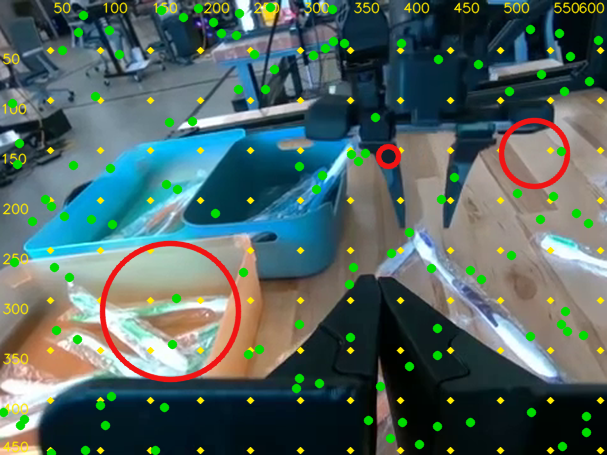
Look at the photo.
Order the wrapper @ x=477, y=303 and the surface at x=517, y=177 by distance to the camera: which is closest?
wrapper @ x=477, y=303
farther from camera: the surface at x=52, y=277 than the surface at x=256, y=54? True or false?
False.
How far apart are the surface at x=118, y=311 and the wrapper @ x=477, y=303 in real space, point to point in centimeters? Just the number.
31.9
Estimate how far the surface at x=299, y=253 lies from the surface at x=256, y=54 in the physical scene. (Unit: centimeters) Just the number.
144.4
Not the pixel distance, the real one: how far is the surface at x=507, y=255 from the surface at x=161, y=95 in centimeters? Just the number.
482.0
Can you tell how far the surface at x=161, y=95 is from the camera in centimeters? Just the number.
461.1
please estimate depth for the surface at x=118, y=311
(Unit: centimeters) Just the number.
39.2
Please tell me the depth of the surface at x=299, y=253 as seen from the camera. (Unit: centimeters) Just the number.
37.3
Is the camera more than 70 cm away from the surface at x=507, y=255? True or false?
False.
